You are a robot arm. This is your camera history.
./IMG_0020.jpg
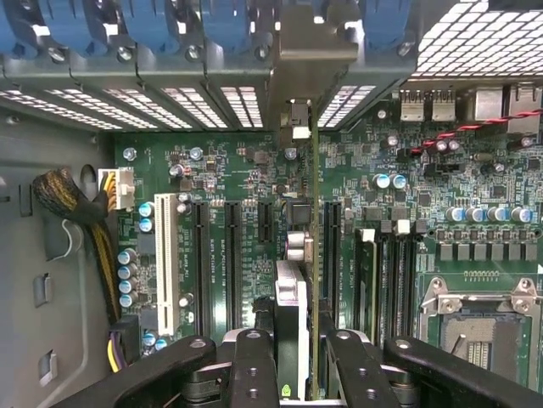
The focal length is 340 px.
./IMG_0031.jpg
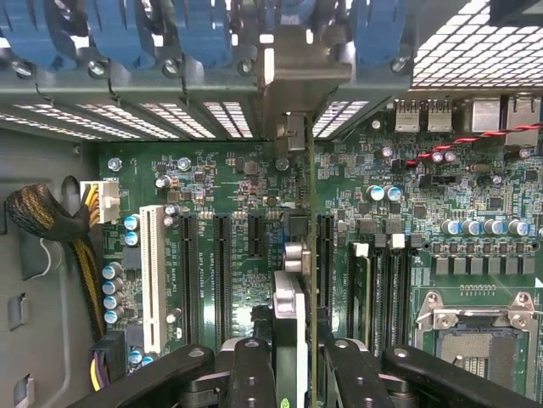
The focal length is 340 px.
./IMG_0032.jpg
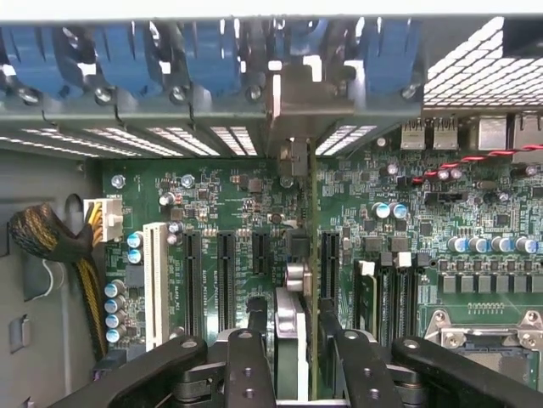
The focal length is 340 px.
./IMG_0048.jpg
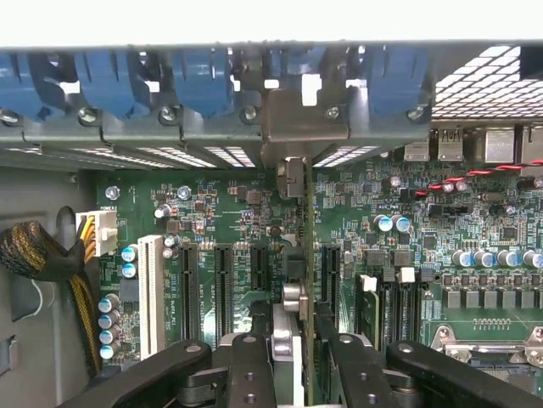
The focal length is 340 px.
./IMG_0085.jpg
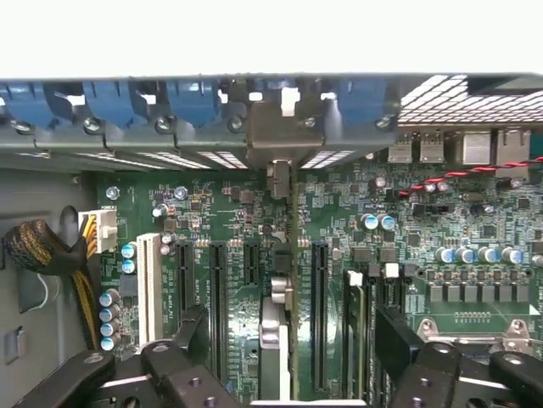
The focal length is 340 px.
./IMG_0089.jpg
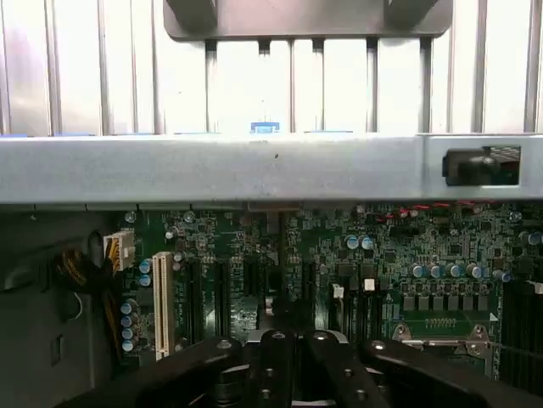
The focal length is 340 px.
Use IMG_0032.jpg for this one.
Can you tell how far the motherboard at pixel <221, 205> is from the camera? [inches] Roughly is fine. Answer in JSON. {"answer_in": 8}
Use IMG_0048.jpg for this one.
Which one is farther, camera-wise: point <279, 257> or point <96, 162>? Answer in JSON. {"answer": "point <279, 257>"}
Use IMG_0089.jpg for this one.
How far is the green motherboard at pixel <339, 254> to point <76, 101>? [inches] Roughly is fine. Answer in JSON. {"answer_in": 9}
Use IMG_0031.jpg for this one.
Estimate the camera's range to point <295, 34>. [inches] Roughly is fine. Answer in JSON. {"answer_in": 3}
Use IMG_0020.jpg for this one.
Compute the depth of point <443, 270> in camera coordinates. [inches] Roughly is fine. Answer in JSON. {"answer_in": 8}
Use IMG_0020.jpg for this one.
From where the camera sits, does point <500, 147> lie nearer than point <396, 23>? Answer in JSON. {"answer": false}
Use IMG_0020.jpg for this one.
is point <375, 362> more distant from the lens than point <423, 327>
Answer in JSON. {"answer": false}
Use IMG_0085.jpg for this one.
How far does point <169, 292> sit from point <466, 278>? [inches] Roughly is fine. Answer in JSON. {"answer_in": 7}
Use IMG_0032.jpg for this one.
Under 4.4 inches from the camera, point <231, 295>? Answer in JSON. {"answer": false}
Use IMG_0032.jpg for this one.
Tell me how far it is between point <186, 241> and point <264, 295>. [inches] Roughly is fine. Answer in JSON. {"answer_in": 2}
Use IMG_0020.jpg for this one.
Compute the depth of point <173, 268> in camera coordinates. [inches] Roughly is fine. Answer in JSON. {"answer_in": 8}
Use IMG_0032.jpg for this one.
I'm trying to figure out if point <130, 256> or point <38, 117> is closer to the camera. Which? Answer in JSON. {"answer": "point <38, 117>"}
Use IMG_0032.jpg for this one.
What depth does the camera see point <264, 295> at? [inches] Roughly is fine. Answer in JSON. {"answer_in": 8}
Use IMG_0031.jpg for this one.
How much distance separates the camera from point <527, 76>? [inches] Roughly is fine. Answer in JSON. {"answer_in": 6}
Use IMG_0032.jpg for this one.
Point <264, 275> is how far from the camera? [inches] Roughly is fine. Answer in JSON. {"answer_in": 8}
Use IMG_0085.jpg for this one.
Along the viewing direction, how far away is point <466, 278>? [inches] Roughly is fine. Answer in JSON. {"answer_in": 8}
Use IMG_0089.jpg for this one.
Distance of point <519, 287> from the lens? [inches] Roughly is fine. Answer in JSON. {"answer_in": 9}
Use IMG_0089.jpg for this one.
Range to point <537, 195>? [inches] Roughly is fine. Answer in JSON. {"answer_in": 3}
